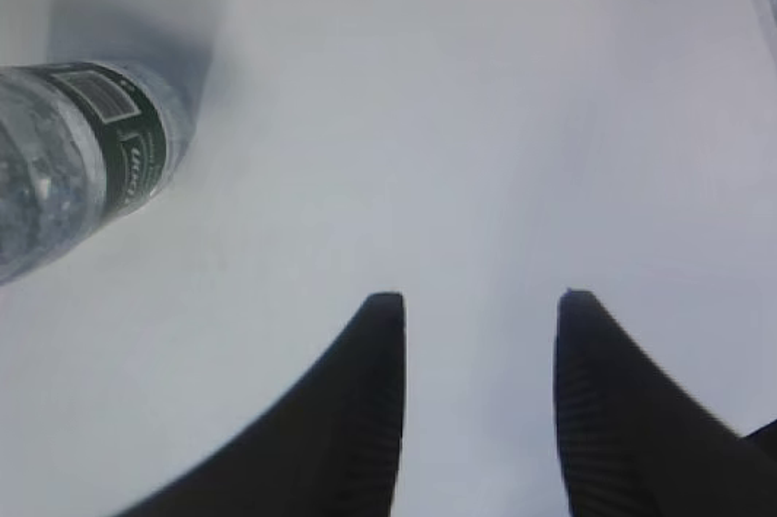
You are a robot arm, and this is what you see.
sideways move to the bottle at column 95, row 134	0.113 meters to the left
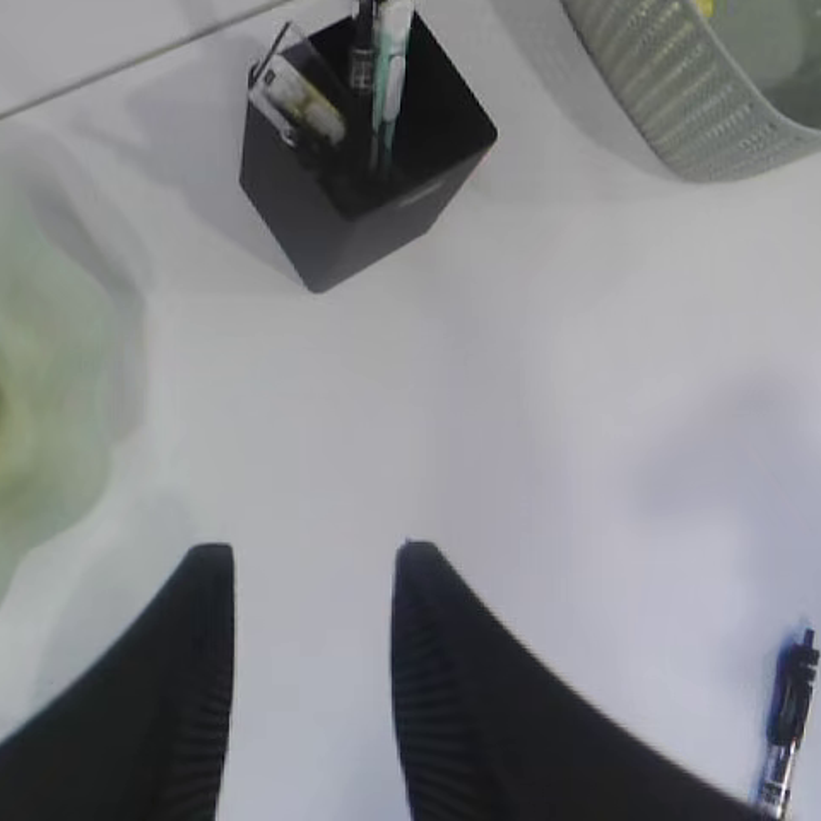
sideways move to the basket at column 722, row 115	0.188 meters to the right
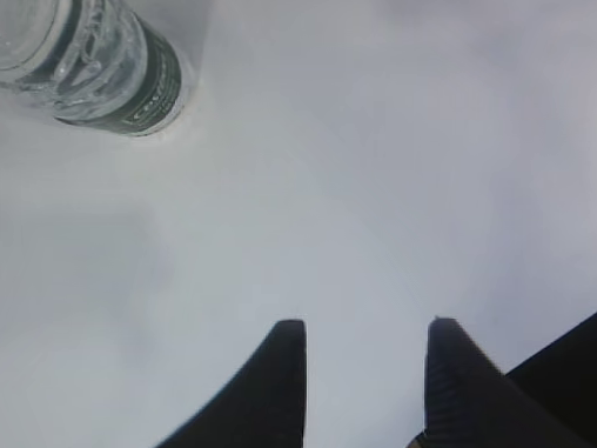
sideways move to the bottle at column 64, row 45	0.110 meters to the left
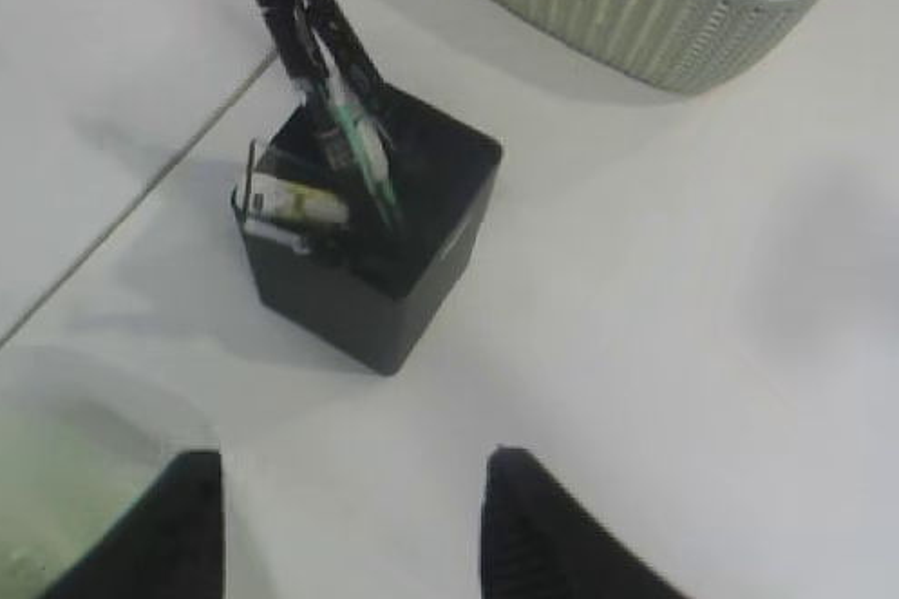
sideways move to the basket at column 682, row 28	0.147 meters to the right
